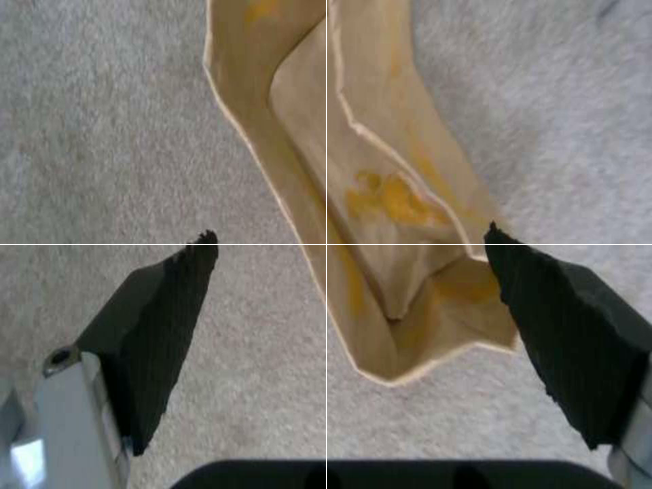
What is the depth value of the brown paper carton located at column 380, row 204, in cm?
The camera sees the brown paper carton located at column 380, row 204 at a depth of 19.7cm.
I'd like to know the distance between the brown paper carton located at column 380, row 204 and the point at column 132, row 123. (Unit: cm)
The point at column 132, row 123 lies at a distance from the brown paper carton located at column 380, row 204 of about 15.9cm.
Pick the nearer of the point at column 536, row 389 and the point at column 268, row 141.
Out of the point at column 536, row 389 and the point at column 268, row 141, closest to the camera is the point at column 268, row 141.
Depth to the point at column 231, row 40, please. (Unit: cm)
The point at column 231, row 40 appears at a camera distance of 15.0cm.
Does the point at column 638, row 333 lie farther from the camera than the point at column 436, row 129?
no
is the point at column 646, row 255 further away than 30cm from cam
no
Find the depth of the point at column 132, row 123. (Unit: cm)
The point at column 132, row 123 has a depth from the camera of 20.7cm.
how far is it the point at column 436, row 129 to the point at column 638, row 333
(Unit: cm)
Between the point at column 436, row 129 and the point at column 638, row 333, the distance is 14.1cm.
